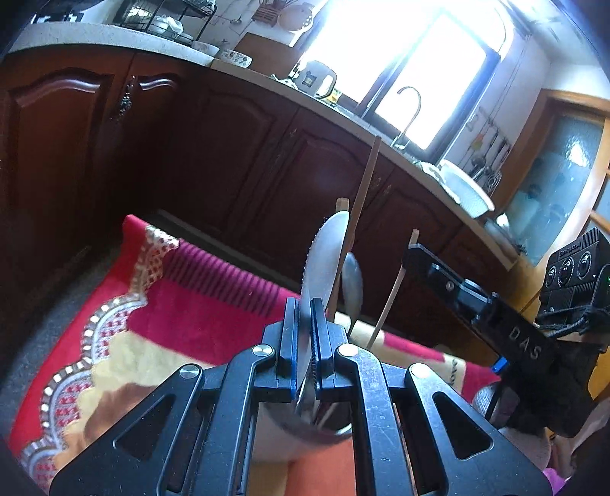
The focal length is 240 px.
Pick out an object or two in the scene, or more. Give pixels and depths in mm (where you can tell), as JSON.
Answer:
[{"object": "white paddle", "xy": [324, 260], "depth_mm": 126}, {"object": "steel cup", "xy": [324, 424], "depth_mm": 104}, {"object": "grey floor", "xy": [48, 315]}, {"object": "metal spoon", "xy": [353, 286], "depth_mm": 161}]

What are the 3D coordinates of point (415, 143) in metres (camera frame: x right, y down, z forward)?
(0.723, -0.677, 1.265)

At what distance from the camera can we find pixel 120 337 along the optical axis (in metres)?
0.175

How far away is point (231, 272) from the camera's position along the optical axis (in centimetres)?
25.7

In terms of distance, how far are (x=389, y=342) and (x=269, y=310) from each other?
0.179 meters

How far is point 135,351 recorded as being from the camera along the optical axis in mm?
175

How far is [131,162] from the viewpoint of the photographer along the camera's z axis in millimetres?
602

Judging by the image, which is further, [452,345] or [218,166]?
[452,345]

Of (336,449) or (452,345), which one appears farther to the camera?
(452,345)

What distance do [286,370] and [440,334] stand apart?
1502 millimetres

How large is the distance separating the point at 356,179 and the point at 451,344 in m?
1.125

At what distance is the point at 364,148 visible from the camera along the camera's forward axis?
77.0 cm

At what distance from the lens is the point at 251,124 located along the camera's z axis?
76.4 centimetres

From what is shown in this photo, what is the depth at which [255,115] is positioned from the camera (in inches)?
29.20

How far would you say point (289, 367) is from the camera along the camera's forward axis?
0.251ft

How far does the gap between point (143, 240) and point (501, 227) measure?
1358 millimetres

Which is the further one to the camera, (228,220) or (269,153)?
(228,220)

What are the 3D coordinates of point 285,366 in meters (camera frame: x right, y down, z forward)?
(-0.006, 0.042, 0.077)
